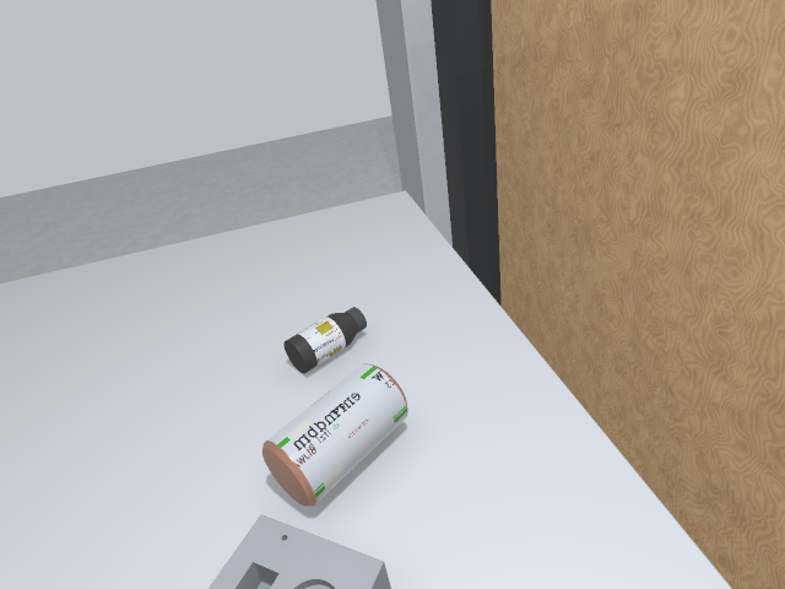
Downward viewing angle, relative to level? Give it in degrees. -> around 32 degrees
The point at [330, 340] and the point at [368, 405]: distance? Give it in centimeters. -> around 14.8cm
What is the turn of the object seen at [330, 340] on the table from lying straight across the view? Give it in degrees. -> around 42 degrees
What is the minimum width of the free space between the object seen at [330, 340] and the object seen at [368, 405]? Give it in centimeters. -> around 7.7cm
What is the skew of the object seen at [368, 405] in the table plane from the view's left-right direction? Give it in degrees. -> around 48 degrees
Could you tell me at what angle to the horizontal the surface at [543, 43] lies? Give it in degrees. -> around 90 degrees
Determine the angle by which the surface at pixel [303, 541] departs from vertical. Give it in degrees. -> around 90 degrees
